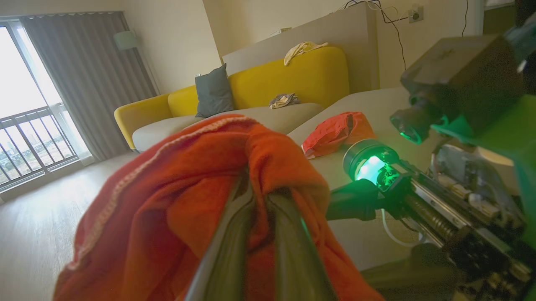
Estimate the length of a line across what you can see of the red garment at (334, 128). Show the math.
Real size ≈ 8.8 cm
Edge pixels: (330, 117), (340, 146)
Apparent size = √((340 − 330)² + (146 − 117)²) = 31 px
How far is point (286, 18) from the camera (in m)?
1.829
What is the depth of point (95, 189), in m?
1.815
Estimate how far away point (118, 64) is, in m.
2.867
